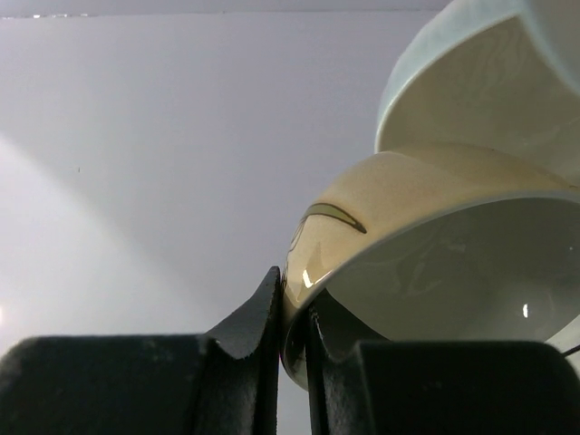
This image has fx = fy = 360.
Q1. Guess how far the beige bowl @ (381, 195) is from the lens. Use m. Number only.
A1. 0.099

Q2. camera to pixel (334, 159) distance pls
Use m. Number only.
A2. 0.590

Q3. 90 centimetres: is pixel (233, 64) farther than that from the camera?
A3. no

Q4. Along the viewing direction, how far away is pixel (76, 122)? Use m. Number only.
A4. 0.679

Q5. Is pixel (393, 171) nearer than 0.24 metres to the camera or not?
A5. yes

